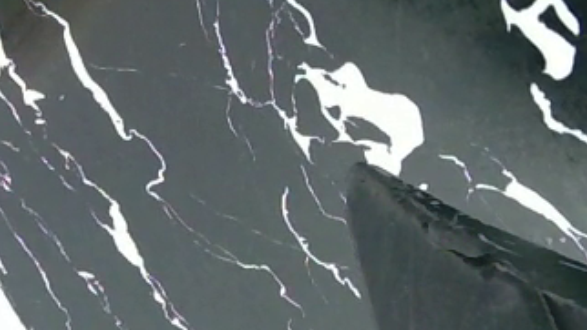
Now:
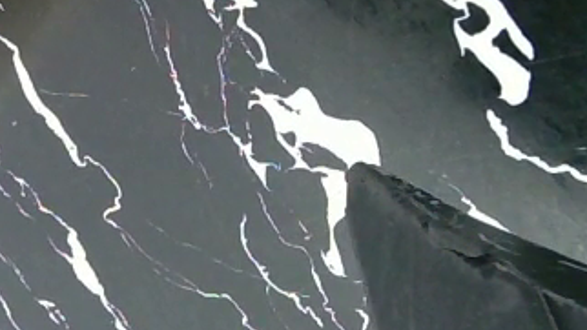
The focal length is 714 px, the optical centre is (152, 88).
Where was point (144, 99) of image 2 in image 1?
[192, 73]
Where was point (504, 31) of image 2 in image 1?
[550, 7]
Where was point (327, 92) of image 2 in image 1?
[373, 66]
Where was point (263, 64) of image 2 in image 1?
[311, 40]
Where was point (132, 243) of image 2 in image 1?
[173, 215]
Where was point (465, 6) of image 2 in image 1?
out of view
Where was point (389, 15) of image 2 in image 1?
out of view
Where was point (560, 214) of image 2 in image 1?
out of view
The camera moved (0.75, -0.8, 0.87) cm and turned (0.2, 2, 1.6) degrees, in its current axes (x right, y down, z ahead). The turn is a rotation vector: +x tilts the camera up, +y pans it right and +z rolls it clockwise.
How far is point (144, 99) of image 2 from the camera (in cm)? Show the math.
In image 1: (192, 73)
Lens distortion: small
With the camera's turn undone = (192, 73) rotated by (-0.2, -2, -1.6) degrees = (167, 75)
Shift in y = 75 - 99 = -24 px
Pixels from centre = 75 - 88 = -13 px
Depth = (focal length · move down - pixels from centre · move ahead) / shift = (714 · (-0.8) - (-13) · 0.87) / (-24) = (-571.2 - (-11.31)) / (-24) = -559.89 / (-24) = 23.3 cm
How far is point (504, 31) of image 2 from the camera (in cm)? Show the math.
In image 1: (550, 7)
Lens distortion: small
With the camera's turn undone = (550, 7) rotated by (-0.2, -2, -1.6) degrees = (515, 0)
Shift in y = 0 - 31 = -31 px
Pixels from centre = 0 - 88 = -88 px
Depth = (focal length · move down - pixels from centre · move ahead) / shift = (714 · (-0.8) - (-88) · 0.87) / (-31) = (-571.2 - (-76.56)) / (-31) = -494.64 / (-31) = 16.0 cm
